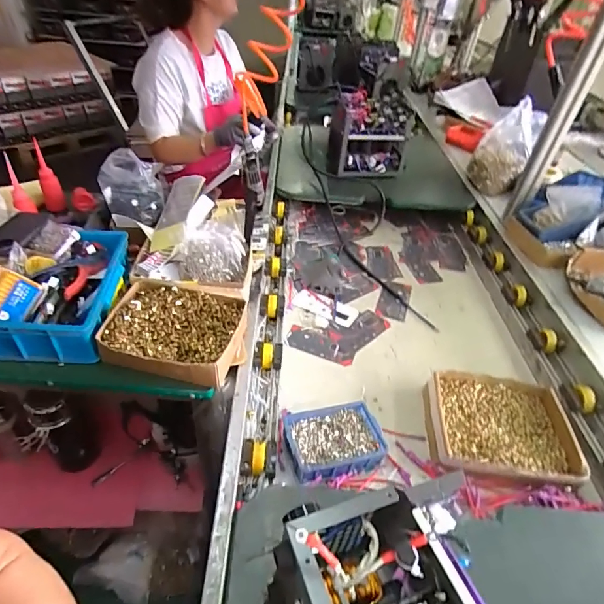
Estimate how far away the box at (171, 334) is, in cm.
70.5
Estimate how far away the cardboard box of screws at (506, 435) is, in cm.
69.1
